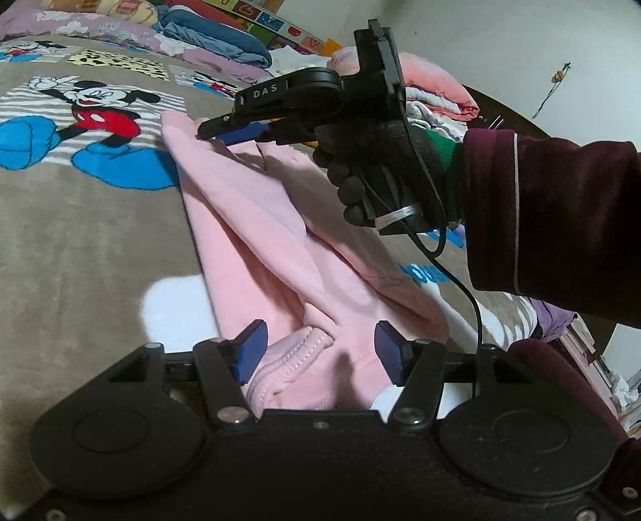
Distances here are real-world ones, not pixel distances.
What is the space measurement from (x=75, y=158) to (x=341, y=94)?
212 mm

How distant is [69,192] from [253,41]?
134.7 cm

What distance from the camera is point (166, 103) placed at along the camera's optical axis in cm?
36.2

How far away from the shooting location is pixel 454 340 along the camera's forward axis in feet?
0.891

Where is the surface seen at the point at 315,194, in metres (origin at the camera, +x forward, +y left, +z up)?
(0.307, 0.007, 0.066)

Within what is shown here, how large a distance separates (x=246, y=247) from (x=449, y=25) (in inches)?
77.31

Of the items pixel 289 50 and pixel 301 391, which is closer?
pixel 301 391

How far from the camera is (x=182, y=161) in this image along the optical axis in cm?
20.3

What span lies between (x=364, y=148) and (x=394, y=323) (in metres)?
0.138

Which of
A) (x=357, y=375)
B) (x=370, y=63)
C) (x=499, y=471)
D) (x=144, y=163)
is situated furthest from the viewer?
(x=144, y=163)

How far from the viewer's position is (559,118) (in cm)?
92.9

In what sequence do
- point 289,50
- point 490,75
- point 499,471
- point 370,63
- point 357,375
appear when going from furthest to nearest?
1. point 289,50
2. point 490,75
3. point 370,63
4. point 357,375
5. point 499,471

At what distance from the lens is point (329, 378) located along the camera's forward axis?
0.149 m

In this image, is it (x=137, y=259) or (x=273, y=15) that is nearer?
(x=137, y=259)

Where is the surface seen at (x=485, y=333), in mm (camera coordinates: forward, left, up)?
(333, -210, -97)

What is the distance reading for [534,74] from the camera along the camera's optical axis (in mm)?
980

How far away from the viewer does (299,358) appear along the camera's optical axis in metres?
0.135

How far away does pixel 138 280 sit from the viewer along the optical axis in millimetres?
132

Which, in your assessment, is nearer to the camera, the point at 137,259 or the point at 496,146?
the point at 137,259

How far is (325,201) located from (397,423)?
0.874 ft

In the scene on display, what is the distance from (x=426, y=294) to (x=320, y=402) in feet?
0.549

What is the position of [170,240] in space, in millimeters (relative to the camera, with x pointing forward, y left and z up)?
(168, 94, 11)

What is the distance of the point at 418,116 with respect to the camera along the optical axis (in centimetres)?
60.7
